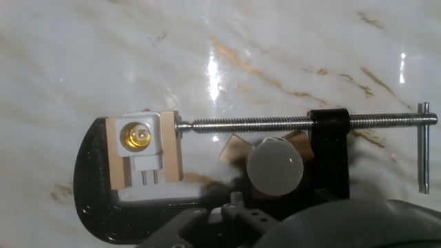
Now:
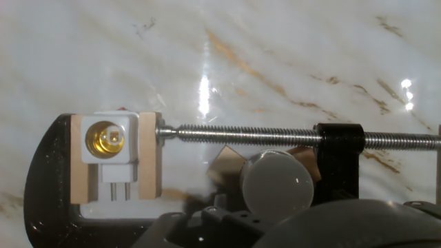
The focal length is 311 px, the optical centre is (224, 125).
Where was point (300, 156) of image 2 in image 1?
[295, 139]
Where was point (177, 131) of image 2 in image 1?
[192, 126]
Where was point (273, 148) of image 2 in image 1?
[273, 134]
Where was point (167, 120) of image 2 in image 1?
[182, 116]
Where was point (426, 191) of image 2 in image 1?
[409, 161]
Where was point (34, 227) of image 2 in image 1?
[84, 211]
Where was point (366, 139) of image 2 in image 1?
[352, 121]
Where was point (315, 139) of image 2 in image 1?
[308, 124]
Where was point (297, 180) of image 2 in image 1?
[290, 159]
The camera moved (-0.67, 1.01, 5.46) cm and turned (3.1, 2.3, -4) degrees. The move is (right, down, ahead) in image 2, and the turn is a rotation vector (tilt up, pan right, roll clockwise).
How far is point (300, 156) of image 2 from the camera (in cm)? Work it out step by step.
Match in image 1: (295, 139)
Lens distortion: small
With the camera's turn undone = (295, 139) rotated by (-3.1, -2.3, 4) degrees = (281, 160)
Disparity in x = 281 − 300 = -19 px
Pixels from centre = 281 − 224 = 57 px
Depth = (focal length × move right − pixels from centre × move ahead) / disparity = (311 × (-0.67) − 57 × 5.46) / (-19) = (-208.37 − 311.22) / (-19) = -519.59 / (-19) = 27.3 cm
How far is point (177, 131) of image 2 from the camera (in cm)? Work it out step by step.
Match in image 1: (192, 126)
Lens distortion: small
With the camera's turn undone = (192, 126) rotated by (-3.1, -2.3, 4) degrees = (179, 140)
Disparity in y = 140 − 131 = 9 px, too small to triangulate
Estimated depth ≈ 27.7 cm
